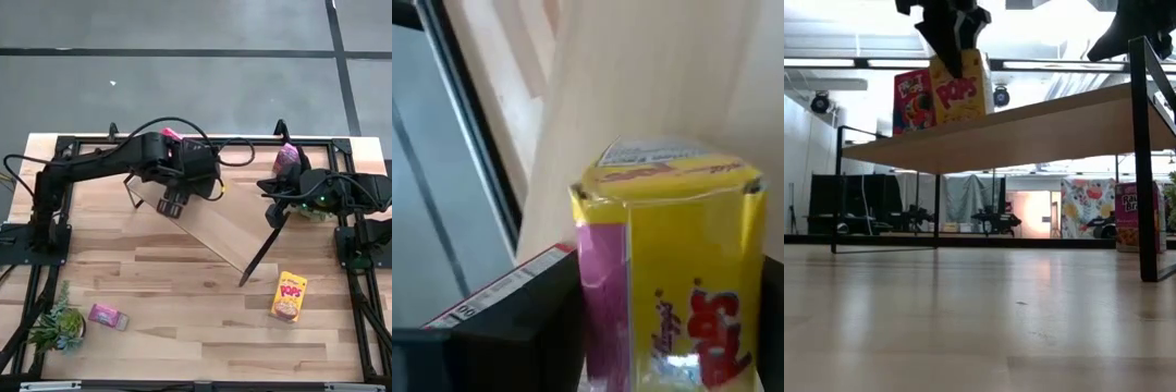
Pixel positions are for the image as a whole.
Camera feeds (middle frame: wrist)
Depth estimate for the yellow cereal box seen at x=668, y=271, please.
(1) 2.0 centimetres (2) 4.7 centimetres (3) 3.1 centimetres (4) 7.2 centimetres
(4) 7.2 centimetres

